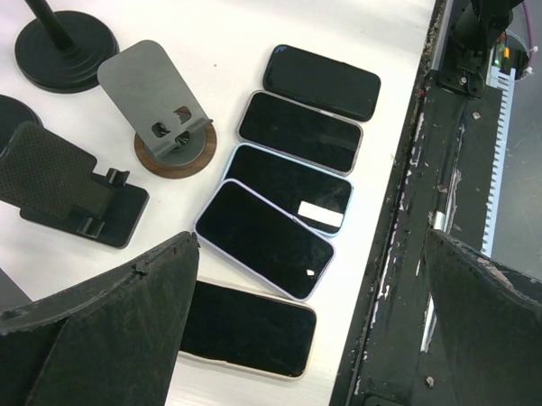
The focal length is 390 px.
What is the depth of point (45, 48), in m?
0.459
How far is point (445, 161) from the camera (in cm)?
51.5
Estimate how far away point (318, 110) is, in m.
0.508
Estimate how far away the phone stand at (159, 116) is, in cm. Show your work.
Real size ≈ 14.9 cm
Edges: (118, 54), (197, 173)
Size in pixels = √((197 − 118)² + (173 − 54)²) = 143 px
Depth = focal length × real size / size in pixels = 390 × 14.9 / 143 = 40.6 cm
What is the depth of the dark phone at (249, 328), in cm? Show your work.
Real size ≈ 7.0 cm
Edges: (241, 366), (257, 296)
Size in pixels = √((257 − 241)² + (366 − 296)²) = 72 px
Depth = focal length × real size / size in pixels = 390 × 7.0 / 72 = 37.9 cm
